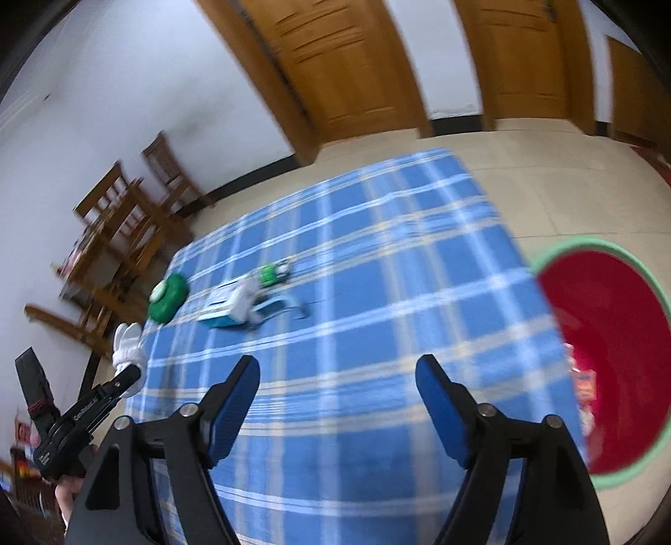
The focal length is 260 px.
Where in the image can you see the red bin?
[604,373]

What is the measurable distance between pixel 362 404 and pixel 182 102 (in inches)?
87.28

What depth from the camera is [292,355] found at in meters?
0.223

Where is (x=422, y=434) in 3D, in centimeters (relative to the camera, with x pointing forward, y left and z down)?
(14.4, -5.7, 9.5)

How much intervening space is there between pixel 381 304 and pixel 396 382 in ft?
0.226

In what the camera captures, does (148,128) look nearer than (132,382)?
No

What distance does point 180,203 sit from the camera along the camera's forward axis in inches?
86.11

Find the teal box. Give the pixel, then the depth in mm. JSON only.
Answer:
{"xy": [229, 308], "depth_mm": 232}

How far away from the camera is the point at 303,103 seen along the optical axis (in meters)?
1.600

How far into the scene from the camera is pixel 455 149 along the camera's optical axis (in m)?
1.216

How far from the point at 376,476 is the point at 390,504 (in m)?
0.023

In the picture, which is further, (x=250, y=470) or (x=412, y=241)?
(x=412, y=241)

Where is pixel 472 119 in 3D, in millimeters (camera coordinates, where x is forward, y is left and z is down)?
(1197, -860, -1090)

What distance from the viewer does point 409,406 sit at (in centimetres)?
15.9

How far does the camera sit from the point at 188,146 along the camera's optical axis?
1.650m

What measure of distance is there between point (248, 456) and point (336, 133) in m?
2.124

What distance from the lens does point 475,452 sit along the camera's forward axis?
56 millimetres

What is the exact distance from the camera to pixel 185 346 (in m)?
0.296

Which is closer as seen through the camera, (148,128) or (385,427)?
(385,427)
